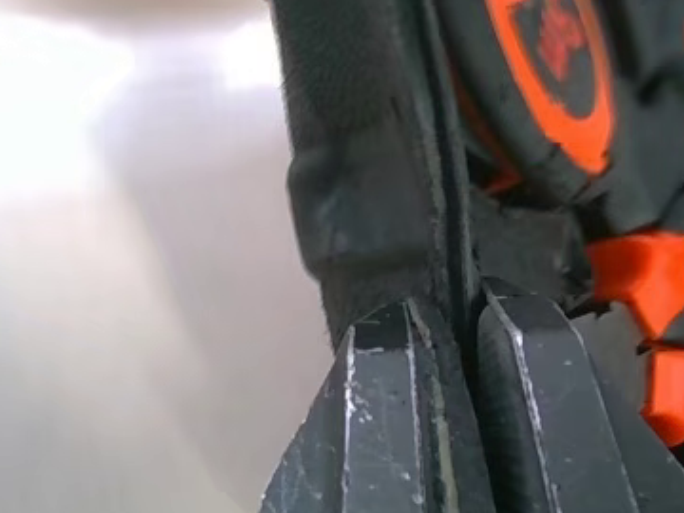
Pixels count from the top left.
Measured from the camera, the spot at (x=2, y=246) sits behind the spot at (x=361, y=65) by 61 millimetres.
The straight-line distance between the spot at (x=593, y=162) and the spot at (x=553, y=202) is 13 millimetres.
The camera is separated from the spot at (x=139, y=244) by 183 millimetres.
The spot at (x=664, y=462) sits 63 millimetres from the camera.
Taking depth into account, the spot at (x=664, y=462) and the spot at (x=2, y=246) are 146 millimetres apart.
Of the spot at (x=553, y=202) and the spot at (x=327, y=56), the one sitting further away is the spot at (x=553, y=202).
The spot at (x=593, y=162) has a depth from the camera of 136 millimetres.
